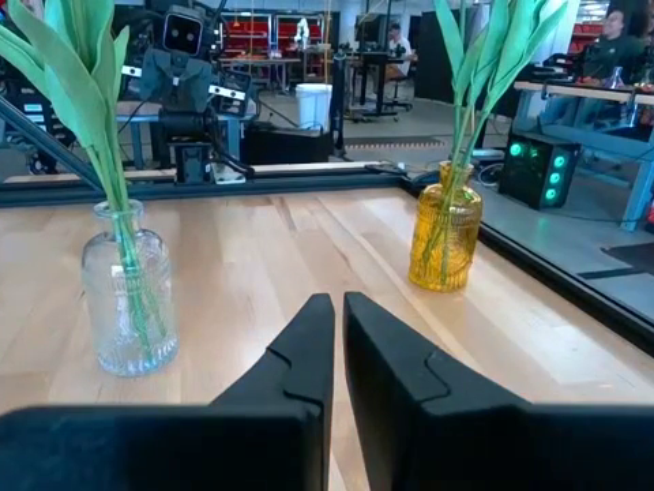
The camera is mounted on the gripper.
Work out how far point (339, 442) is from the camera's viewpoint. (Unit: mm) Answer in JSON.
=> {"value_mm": 300}
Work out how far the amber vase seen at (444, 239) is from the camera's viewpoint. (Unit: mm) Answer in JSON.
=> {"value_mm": 461}
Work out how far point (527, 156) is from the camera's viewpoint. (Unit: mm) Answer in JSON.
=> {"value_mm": 3531}
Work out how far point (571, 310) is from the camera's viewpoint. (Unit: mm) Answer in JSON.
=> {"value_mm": 465}
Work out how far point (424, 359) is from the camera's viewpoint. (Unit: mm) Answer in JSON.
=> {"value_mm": 71}
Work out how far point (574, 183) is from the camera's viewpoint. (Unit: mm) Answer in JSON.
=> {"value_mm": 3617}
